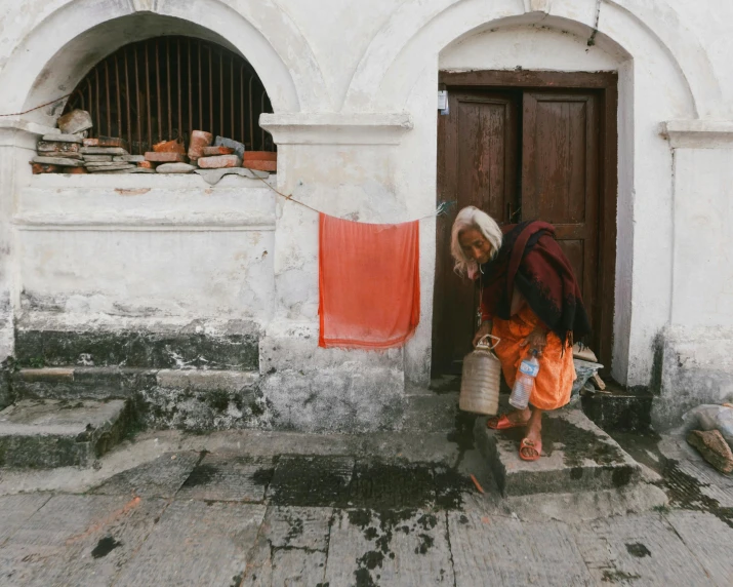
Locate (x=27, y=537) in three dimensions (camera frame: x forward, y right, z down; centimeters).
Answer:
(290, -190, 137)

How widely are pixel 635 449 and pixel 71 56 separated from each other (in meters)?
5.56

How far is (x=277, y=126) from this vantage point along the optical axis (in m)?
3.96

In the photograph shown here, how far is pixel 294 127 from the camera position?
3.97 meters

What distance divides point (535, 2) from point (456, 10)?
59cm

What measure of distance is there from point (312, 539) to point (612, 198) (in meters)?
3.58

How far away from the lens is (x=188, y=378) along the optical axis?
4.14m

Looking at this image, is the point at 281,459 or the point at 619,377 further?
the point at 619,377

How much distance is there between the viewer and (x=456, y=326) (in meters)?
4.54

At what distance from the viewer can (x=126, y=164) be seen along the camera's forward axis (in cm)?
441

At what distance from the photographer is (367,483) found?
11.3 feet

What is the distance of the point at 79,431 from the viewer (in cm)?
362

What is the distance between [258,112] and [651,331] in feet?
12.5

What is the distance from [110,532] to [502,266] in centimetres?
283

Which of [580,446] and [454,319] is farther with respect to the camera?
[454,319]

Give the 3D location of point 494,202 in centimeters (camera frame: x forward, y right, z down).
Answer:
(454, 113, -80)

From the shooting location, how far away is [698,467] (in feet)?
12.3

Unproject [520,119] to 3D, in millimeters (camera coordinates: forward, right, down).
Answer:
(4457, 1327, -1500)

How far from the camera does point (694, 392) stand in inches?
163

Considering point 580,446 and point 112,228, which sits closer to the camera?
point 580,446

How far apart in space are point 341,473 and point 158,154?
3016 millimetres
